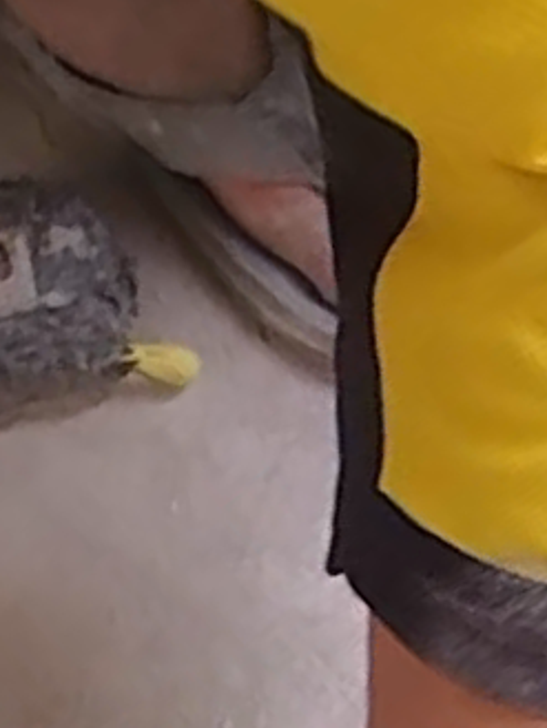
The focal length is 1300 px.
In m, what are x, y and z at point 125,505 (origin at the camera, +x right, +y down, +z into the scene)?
(-0.055, 0.053, 0.486)

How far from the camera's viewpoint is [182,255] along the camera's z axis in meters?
0.516

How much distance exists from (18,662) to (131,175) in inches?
7.64

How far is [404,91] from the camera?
0.188 metres

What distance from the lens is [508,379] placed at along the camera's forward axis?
22.0cm

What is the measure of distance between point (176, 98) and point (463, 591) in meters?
0.282

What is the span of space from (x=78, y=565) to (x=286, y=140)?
0.559 feet

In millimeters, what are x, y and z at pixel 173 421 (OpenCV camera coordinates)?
(-37, 22, 492)

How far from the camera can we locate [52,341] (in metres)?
0.463

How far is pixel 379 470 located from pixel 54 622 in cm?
25.7

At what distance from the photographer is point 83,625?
1.547ft

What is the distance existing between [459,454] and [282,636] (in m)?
0.244

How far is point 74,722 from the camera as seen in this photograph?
45.5 cm

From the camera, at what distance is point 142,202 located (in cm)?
52.3

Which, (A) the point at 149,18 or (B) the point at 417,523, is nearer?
(B) the point at 417,523

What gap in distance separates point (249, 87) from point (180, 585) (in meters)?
0.177

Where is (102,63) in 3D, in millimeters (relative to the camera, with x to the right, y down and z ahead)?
(-60, -105, 485)

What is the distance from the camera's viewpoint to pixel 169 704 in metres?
0.457

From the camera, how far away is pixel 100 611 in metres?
0.473
